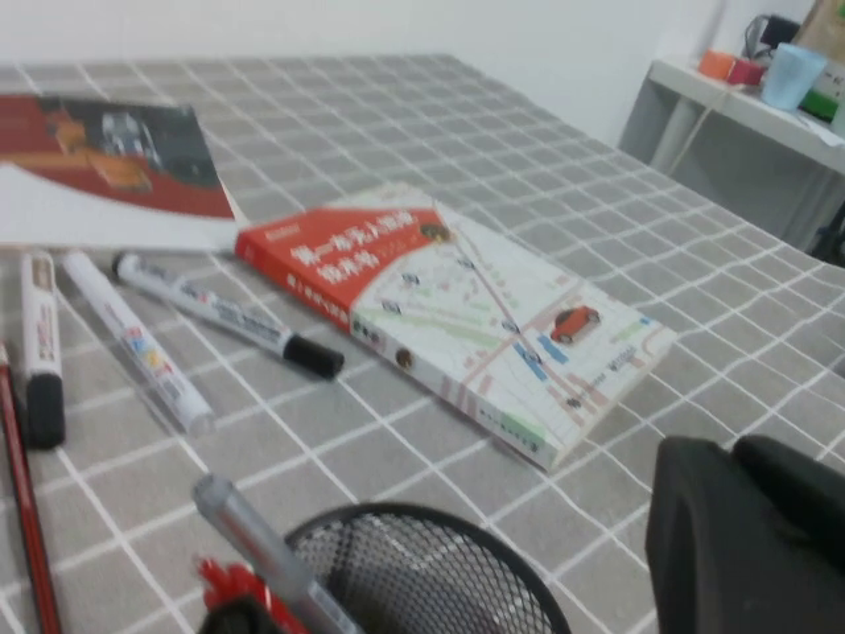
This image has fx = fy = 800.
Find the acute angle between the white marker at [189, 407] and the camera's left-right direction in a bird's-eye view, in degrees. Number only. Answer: 49
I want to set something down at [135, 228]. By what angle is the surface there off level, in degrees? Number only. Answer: 1
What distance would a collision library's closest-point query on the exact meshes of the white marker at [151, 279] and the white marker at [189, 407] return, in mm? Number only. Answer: 14
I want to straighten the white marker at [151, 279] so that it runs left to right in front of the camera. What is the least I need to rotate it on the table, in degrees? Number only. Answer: 22
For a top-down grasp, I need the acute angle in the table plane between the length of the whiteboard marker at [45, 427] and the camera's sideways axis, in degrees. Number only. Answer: 67
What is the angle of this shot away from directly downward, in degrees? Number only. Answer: 58
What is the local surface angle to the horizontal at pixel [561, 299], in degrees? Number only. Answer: 1
